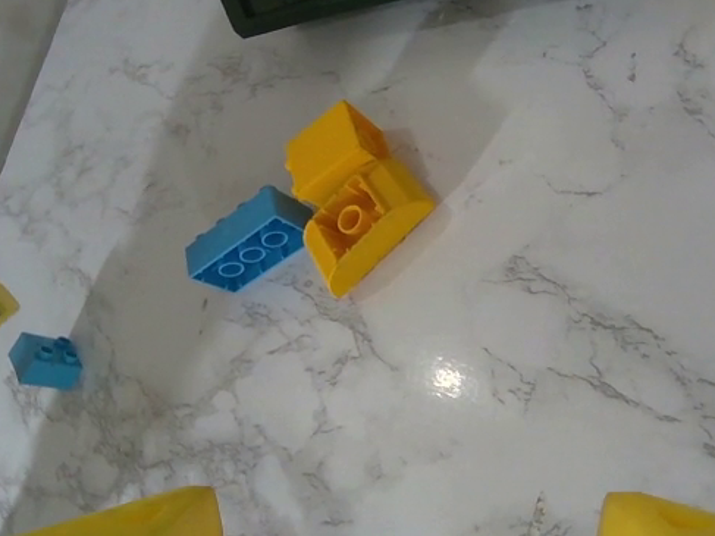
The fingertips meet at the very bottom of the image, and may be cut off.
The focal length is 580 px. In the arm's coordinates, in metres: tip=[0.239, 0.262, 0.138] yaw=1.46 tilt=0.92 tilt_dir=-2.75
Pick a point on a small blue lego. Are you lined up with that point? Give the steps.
Small blue lego: pixel (47, 359)
Where the gripper would land, going straight down: (611, 512)
Error right in the image ≈ -0.335 m
Error up in the image ≈ 0.090 m
Image right, in the arm's axes = (cos(yaw), sin(yaw)) = (cos(1.46), sin(1.46)) = (0.111, 0.994)
Image up, in the arm's axes = (-sin(yaw), cos(yaw)) = (-0.994, 0.111)
Move = error right * image right + error up * image up = -0.335 * (0.111, 0.994) + 0.090 * (-0.994, 0.111) = (-0.127, -0.323) m
Target = tip + move = (0.239, 0.262) + (-0.127, -0.323) = (0.112, -0.061) m
Length of the move = sqrt((-0.127)^2 + (-0.323)^2) = 0.347 m
Lined up (within 0.02 m)? 0.347 >= 0.02, so no
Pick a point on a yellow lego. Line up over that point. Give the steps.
Yellow lego: pixel (358, 197)
Where the gripper would land, going straight down: (611, 512)
Error right in the image ≈ -0.093 m
Error up in the image ≈ 0.137 m
Image right, in the arm's axes = (cos(yaw), sin(yaw)) = (cos(1.46), sin(1.46)) = (0.111, 0.994)
Image up, in the arm's axes = (-sin(yaw), cos(yaw)) = (-0.994, 0.111)
Move = error right * image right + error up * image up = -0.093 * (0.111, 0.994) + 0.137 * (-0.994, 0.111) = (-0.147, -0.077) m
Target = tip + move = (0.239, 0.262) + (-0.147, -0.077) = (0.092, 0.185) m
Length of the move = sqrt((-0.147)^2 + (-0.077)^2) = 0.166 m
Lined up before the move (within 0.02 m)? 0.166 >= 0.02, so no
